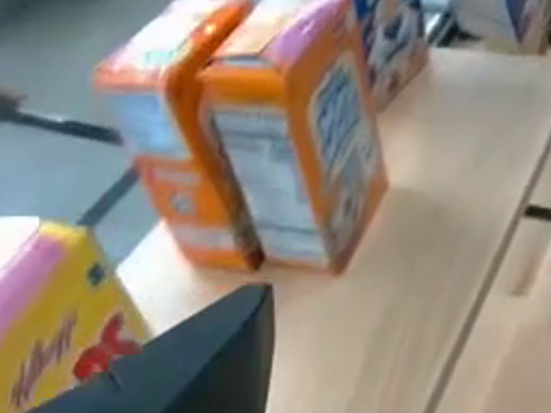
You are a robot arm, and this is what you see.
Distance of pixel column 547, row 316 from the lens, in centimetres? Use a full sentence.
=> Measured from the camera, pixel column 547, row 316 is 46.8 centimeters away.
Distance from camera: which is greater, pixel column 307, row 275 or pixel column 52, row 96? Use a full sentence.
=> Out of pixel column 307, row 275 and pixel column 52, row 96, the one further from the camera is pixel column 52, row 96.
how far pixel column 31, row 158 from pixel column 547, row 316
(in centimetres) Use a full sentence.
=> Taking depth into account, pixel column 31, row 158 and pixel column 547, row 316 are 228.3 centimeters apart.
